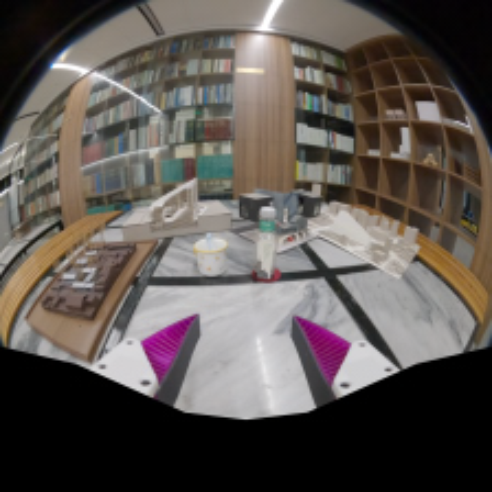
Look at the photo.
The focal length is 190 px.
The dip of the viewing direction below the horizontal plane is 25°.
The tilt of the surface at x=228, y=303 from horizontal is 0°.
